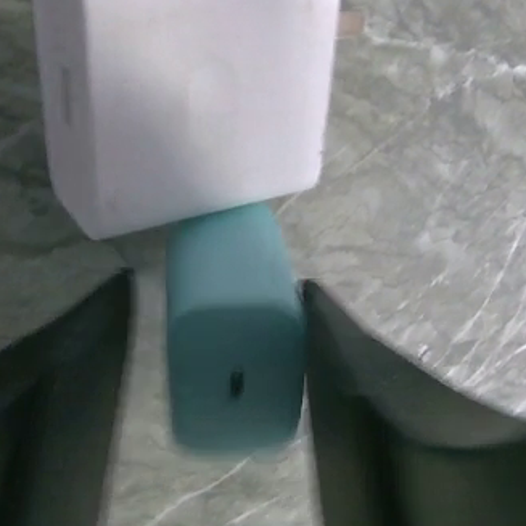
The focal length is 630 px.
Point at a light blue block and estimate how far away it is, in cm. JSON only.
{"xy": [234, 299], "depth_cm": 11.7}
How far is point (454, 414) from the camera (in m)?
0.07
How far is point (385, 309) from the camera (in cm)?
24.5
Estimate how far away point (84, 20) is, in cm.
10.6
